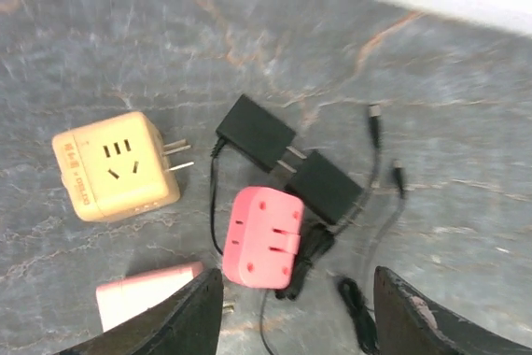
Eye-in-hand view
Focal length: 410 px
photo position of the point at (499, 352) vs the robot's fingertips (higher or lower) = Lower.
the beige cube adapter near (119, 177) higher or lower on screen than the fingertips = Higher.
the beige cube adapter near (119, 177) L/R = Left.
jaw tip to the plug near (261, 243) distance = 117 mm.
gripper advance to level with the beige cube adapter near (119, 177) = 98 mm.
